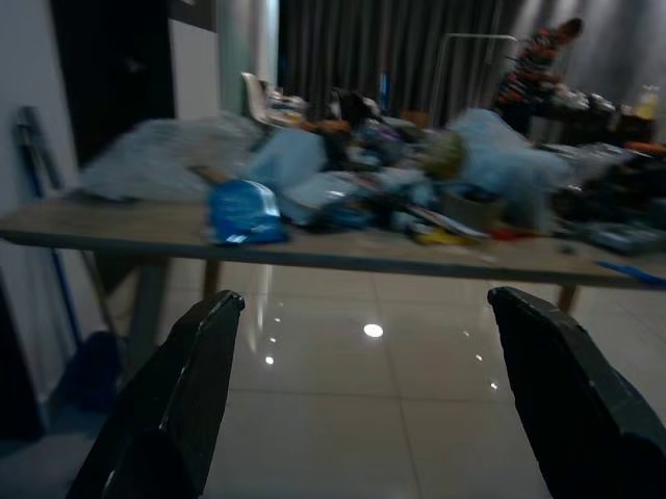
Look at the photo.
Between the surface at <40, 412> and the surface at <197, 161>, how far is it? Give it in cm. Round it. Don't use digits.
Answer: eighty-six centimetres
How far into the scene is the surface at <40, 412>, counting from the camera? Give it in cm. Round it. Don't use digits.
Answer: one hundred five centimetres
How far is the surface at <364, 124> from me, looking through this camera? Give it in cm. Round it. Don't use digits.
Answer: ninety centimetres
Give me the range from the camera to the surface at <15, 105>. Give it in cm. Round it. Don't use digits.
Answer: ninety-three centimetres
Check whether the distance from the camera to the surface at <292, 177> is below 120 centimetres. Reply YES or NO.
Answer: YES
